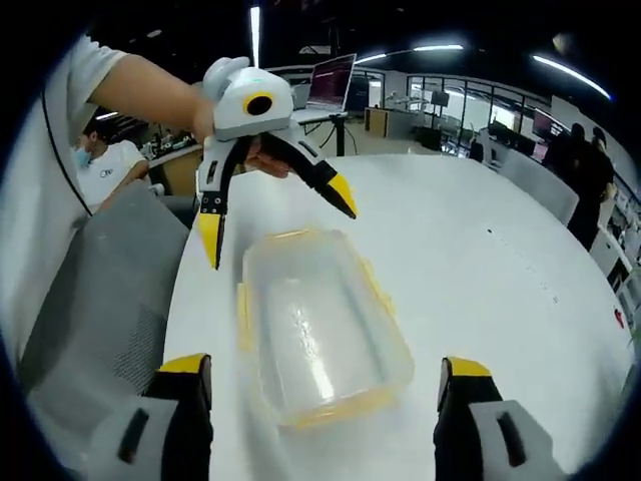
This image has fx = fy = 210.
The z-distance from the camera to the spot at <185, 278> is 281 mm.
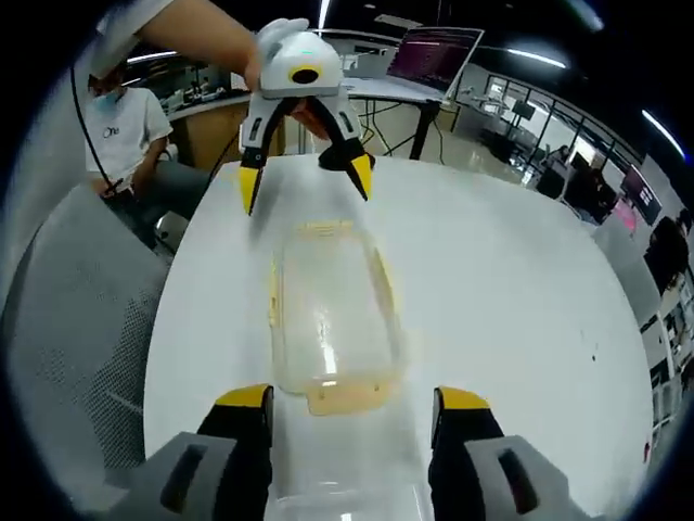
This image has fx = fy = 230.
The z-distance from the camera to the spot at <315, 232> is 270 mm.
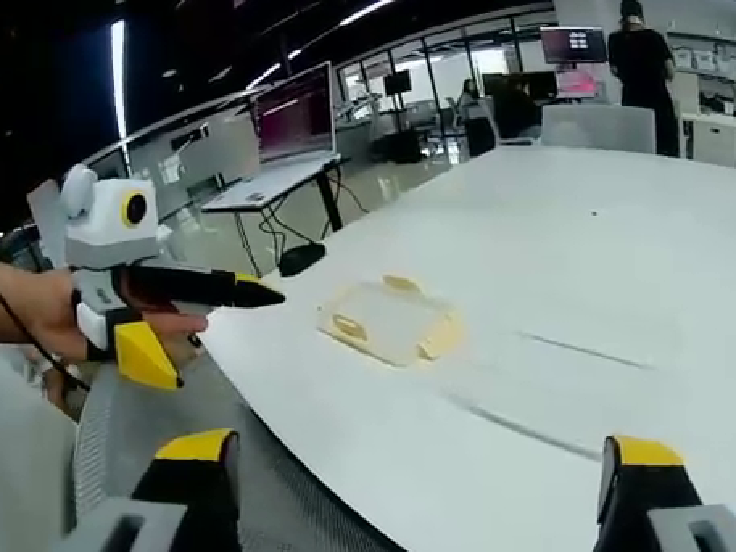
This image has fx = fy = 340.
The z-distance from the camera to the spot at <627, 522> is 45 mm.
